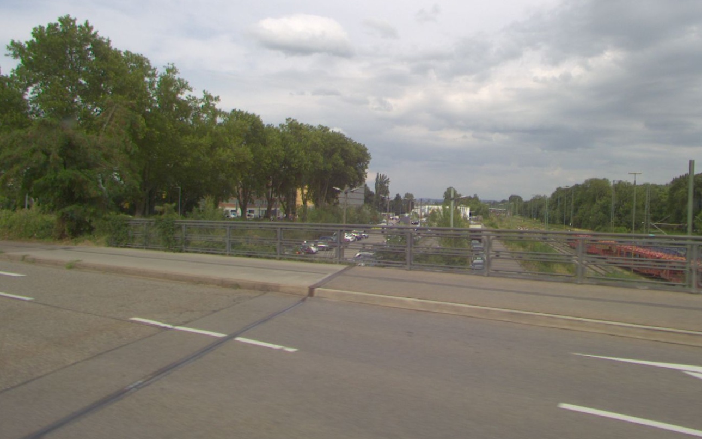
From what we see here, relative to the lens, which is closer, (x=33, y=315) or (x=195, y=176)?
(x=33, y=315)

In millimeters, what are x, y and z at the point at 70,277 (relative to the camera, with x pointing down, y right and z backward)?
(1271, -6409, -13054)

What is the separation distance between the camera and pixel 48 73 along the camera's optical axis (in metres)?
56.2

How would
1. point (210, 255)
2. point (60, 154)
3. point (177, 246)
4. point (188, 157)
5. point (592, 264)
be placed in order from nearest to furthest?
point (592, 264) → point (210, 255) → point (177, 246) → point (60, 154) → point (188, 157)

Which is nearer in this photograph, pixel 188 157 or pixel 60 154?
pixel 60 154

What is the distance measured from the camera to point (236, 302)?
31.7 feet

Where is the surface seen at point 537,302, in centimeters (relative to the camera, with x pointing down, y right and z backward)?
(134, 313, -875)

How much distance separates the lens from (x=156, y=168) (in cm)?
7833

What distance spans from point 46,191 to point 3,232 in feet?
14.8

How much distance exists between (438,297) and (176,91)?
220 ft

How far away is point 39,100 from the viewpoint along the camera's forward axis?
191 feet

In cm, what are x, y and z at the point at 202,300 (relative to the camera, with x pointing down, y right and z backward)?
(137, -257, -975)

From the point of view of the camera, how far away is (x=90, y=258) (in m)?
16.2

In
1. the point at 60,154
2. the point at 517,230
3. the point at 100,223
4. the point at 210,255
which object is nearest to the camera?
the point at 517,230

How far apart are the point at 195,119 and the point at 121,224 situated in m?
53.0

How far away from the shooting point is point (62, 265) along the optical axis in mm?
15702

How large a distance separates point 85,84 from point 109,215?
134 feet

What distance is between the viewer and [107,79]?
6016 cm

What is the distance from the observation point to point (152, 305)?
9193mm

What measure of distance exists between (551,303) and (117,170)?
21285 millimetres

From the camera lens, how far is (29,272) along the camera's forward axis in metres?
13.8

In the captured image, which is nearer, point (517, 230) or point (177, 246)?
point (517, 230)

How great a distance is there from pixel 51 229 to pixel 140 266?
14948mm
